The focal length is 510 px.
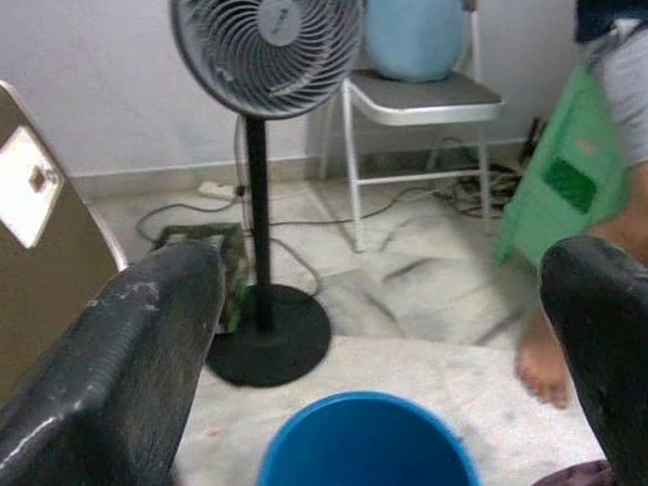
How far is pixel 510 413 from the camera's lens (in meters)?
1.00

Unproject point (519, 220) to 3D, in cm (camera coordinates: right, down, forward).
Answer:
(49.7, -5.7, 128.0)

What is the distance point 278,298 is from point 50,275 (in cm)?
84.8

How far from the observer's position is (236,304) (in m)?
1.11

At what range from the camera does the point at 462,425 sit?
970 mm

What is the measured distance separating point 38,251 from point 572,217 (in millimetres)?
1069

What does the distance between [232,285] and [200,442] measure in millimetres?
320

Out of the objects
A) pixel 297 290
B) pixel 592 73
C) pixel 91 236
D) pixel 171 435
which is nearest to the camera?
pixel 171 435

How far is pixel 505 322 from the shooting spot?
119.2 cm

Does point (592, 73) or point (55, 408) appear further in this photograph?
point (592, 73)

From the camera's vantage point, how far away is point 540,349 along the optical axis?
3.504ft

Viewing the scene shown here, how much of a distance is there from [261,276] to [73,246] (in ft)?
2.08

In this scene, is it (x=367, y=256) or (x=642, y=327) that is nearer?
(x=642, y=327)

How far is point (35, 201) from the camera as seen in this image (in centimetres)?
36.5

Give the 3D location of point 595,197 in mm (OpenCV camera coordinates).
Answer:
(578, -96, 1056)

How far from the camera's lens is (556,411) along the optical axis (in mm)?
1006

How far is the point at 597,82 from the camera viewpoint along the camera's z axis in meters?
0.93

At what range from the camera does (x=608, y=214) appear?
1.03 metres

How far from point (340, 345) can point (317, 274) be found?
238 mm

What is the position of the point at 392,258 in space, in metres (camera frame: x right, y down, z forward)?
(0.182, 0.041, 1.358)

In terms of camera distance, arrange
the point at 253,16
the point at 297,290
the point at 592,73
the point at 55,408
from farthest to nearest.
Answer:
the point at 297,290 > the point at 592,73 > the point at 253,16 > the point at 55,408

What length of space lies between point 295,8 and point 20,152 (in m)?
0.43

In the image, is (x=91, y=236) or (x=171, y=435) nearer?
(x=171, y=435)
